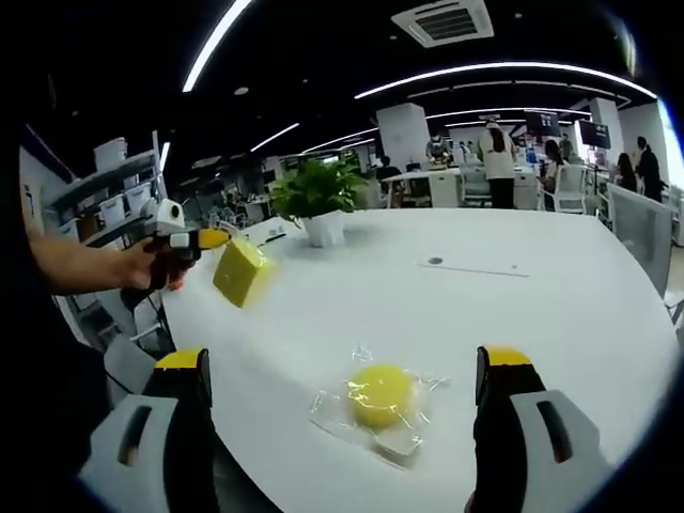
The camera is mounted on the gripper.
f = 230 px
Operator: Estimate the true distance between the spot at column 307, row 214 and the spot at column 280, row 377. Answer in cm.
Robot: 60.7
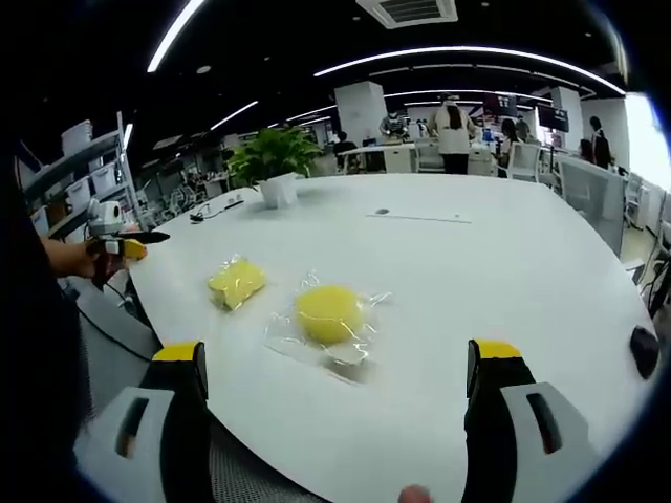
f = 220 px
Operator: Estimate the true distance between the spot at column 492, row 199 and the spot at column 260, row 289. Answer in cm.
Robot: 71.8
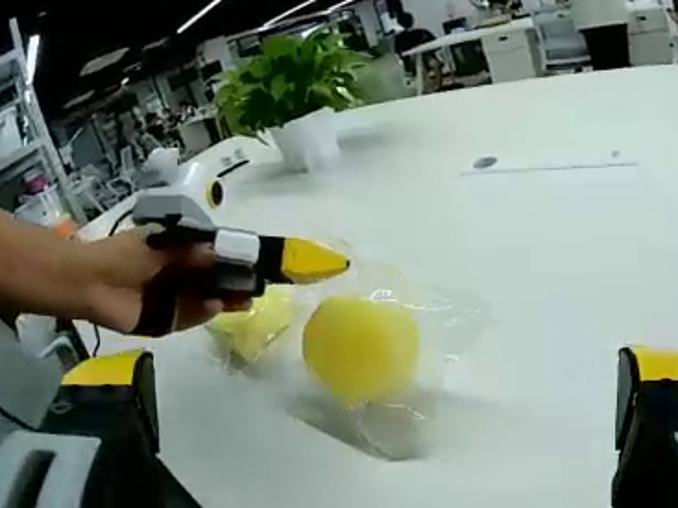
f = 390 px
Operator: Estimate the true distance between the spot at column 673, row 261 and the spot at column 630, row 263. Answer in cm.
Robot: 4.5
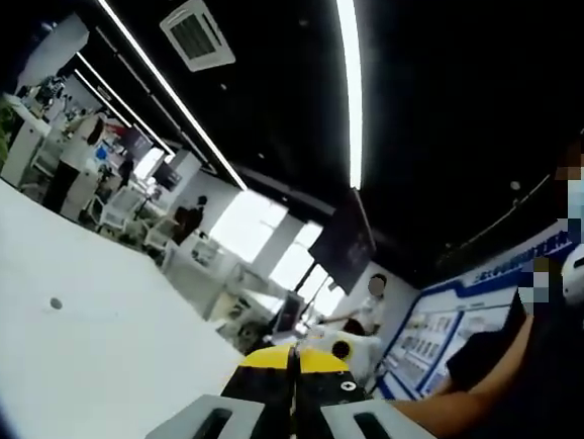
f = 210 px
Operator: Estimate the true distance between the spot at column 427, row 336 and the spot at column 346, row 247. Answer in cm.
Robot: 250.8
